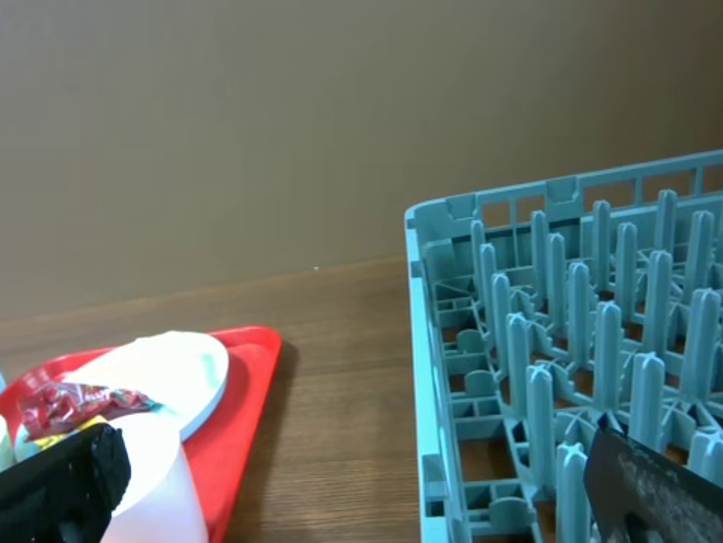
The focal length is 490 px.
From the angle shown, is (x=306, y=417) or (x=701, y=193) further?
(x=701, y=193)

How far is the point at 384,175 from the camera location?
1.939 ft

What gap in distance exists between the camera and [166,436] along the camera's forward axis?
0.273 meters

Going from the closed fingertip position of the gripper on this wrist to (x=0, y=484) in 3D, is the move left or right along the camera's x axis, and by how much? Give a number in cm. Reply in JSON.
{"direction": "left", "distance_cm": 4.8}

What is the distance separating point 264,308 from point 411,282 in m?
0.281

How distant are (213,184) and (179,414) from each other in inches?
11.98

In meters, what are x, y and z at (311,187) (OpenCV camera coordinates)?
(-0.062, -0.103, 0.601)

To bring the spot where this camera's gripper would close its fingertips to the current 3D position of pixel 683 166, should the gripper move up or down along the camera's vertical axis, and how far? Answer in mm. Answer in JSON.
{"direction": "up", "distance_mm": 130}

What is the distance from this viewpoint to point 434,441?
20.7cm

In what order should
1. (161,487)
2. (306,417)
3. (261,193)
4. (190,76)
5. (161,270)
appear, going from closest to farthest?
1. (161,487)
2. (306,417)
3. (190,76)
4. (261,193)
5. (161,270)

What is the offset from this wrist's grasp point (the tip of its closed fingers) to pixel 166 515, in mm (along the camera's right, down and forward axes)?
(-99, 92, 155)

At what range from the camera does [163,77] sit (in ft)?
1.814

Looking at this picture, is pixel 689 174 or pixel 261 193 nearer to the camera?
pixel 689 174

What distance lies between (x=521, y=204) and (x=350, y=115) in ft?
0.728

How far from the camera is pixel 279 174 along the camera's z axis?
0.596 metres

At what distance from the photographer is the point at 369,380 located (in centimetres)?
41.6

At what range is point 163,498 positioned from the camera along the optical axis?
24.6 cm

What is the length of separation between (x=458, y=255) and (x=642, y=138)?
0.877ft

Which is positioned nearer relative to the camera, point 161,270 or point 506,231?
point 506,231

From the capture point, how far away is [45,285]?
678 millimetres

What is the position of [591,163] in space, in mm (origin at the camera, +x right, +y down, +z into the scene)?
(268, -126, 574)

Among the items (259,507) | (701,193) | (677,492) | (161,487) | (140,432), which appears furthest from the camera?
(701,193)

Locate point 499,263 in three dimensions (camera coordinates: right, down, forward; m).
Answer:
(0.140, -0.008, 0.500)

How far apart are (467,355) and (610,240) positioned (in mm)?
185

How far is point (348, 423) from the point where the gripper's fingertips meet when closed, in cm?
29.1

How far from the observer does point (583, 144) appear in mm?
565

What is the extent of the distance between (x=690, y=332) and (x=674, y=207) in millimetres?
165
